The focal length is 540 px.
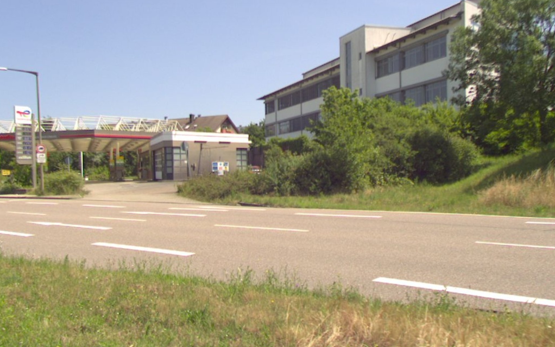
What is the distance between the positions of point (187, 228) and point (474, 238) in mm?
7460

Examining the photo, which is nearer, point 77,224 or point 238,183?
point 77,224

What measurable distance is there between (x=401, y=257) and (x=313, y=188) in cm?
1609

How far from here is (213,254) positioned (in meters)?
10.1

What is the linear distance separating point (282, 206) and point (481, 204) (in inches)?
312

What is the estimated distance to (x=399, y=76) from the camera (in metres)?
57.0

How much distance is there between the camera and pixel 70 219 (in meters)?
19.9

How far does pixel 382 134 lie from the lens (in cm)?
3115

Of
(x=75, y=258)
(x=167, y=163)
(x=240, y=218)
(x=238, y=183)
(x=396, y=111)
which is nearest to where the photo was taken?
(x=75, y=258)

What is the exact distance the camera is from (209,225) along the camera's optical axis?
15756 mm

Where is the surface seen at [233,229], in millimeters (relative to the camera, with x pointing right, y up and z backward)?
(-1159, -1452, -14255)

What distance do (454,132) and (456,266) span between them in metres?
34.6

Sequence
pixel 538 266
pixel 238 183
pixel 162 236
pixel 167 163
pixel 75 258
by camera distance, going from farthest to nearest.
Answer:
pixel 167 163 → pixel 238 183 → pixel 162 236 → pixel 75 258 → pixel 538 266

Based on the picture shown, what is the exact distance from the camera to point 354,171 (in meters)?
26.1

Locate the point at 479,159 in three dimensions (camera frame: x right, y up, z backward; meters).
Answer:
(13.64, 0.88, -37.47)

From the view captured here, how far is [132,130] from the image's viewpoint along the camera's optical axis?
70.3 m

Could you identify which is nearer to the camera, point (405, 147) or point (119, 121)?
point (405, 147)

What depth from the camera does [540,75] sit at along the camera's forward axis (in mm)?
29800

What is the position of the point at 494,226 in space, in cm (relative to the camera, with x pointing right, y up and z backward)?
(505, -121, -1287)

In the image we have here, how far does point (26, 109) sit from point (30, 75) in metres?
7.33

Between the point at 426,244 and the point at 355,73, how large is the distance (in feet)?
179

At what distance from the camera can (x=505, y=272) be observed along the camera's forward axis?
25.3 feet

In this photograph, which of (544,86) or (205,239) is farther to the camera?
(544,86)
